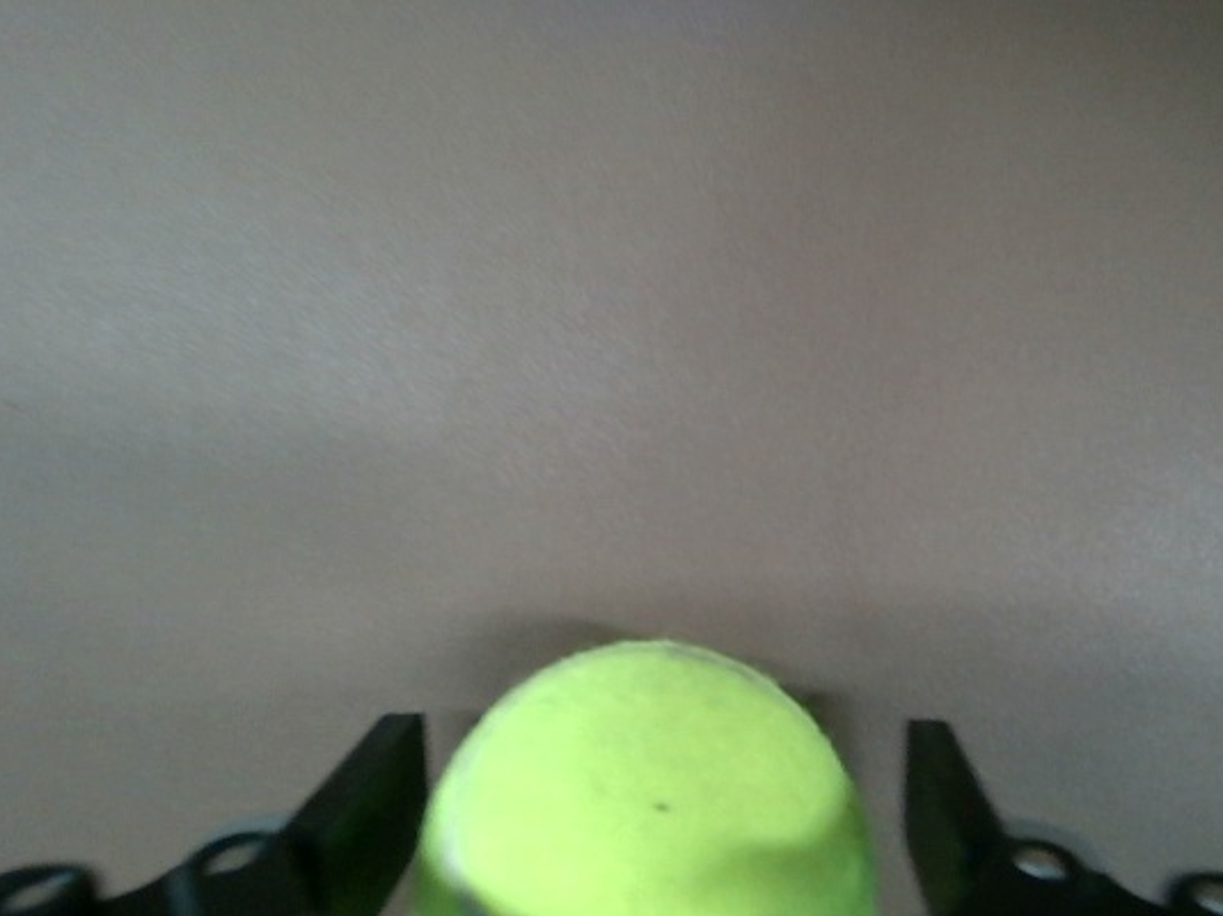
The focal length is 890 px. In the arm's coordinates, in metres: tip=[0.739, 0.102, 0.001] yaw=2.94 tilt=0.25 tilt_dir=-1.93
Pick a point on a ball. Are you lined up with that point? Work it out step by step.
Ball: at (646, 811)
Going straight down, the gripper lands at: (673, 747)
Error right in the image ≈ -0.003 m
Error up in the image ≈ 0.000 m
Image right, in the arm's axes = (cos(yaw), sin(yaw)) = (cos(2.94), sin(2.94)) = (-0.980, 0.200)
Image up, in the arm's axes = (-sin(yaw), cos(yaw)) = (-0.200, -0.980)
Move = error right × image right + error up × image up = -0.003 × (-0.980, 0.200) + 0.000 × (-0.200, -0.980) = (0.003, -0.001) m
New position = tip + move = (0.739, 0.102) + (0.003, -0.001) = (0.742, 0.101) m
Length of the move = √(0.003² + (-0.001)²) = 0.003 m
Lined up (within 0.02 m)? 0.003 < 0.02, so yes
